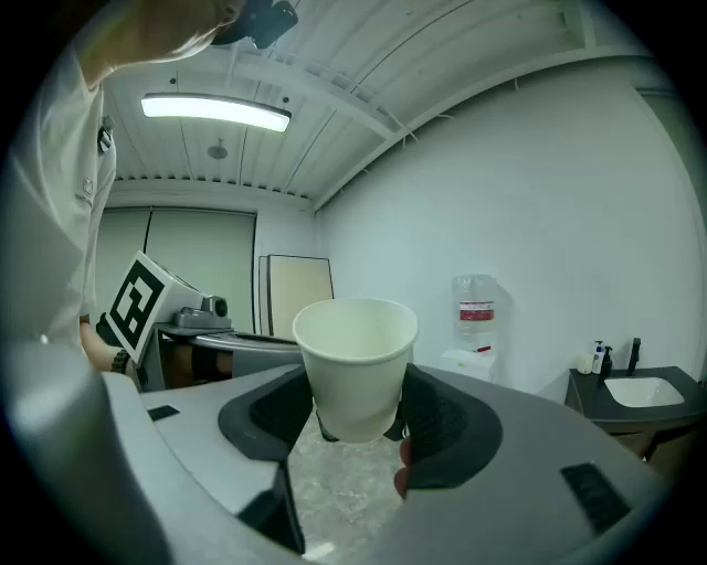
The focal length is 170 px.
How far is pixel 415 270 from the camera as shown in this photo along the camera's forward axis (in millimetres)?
1358

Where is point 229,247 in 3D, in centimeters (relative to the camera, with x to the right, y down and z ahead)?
(-188.1, -51.2, 211.8)

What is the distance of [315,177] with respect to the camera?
2115 millimetres

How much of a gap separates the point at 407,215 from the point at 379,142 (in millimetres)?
854

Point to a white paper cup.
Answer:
(356,370)

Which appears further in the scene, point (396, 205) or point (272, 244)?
point (272, 244)

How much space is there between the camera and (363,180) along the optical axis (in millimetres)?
1888

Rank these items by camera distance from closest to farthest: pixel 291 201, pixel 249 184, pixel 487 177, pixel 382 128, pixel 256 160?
pixel 487 177
pixel 382 128
pixel 256 160
pixel 249 184
pixel 291 201

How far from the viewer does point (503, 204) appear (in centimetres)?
79.9

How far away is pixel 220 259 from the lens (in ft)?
6.66

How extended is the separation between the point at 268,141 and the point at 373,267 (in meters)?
1.83

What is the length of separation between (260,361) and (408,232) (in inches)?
59.18

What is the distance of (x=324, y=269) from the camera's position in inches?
96.67

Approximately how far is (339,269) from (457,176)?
173.1cm

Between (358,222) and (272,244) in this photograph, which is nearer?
(358,222)

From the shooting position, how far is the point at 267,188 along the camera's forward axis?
223.1 cm

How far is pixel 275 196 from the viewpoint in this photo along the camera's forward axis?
2.35m

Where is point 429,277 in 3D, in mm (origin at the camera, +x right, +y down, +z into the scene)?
(587, -35, 1261)
